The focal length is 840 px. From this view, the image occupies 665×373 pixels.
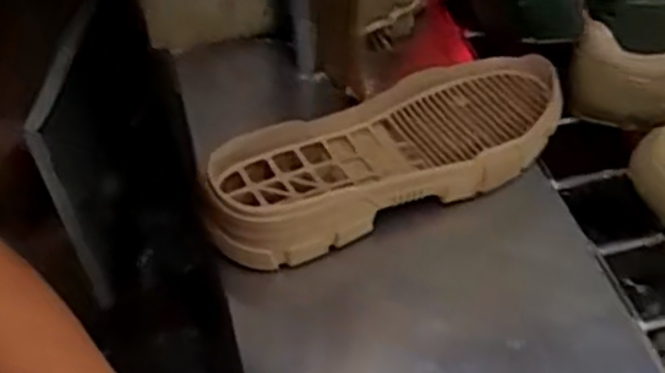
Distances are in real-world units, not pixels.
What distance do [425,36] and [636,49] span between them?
0.576 ft

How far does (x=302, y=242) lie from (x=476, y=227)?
124mm

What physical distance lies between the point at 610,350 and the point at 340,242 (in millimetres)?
181

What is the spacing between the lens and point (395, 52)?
2.344ft

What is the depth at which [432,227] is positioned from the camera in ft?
1.86

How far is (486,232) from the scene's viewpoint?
1.848ft

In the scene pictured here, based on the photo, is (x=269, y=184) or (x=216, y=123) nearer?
(x=269, y=184)

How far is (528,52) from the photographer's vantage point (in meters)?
0.65

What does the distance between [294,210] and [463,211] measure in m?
0.13

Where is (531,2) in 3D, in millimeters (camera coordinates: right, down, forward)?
(153, -142, 645)

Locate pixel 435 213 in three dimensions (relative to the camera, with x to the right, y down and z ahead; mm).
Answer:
(71, 18, 570)

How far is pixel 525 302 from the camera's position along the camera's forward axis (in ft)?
1.72

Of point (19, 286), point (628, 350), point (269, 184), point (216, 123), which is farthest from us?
point (216, 123)

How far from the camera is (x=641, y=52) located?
61.7 centimetres

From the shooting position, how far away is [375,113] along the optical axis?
1.965ft

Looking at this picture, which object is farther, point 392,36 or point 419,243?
point 392,36

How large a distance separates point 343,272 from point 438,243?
0.221 feet

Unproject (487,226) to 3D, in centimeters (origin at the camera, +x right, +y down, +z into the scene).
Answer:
(10.6, 2.7, 56.8)

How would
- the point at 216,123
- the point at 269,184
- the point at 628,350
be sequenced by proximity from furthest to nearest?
1. the point at 216,123
2. the point at 269,184
3. the point at 628,350

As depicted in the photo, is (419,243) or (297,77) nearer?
(419,243)

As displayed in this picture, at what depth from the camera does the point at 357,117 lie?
1.938ft

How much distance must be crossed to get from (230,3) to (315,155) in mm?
172

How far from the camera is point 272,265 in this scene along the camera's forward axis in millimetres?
531
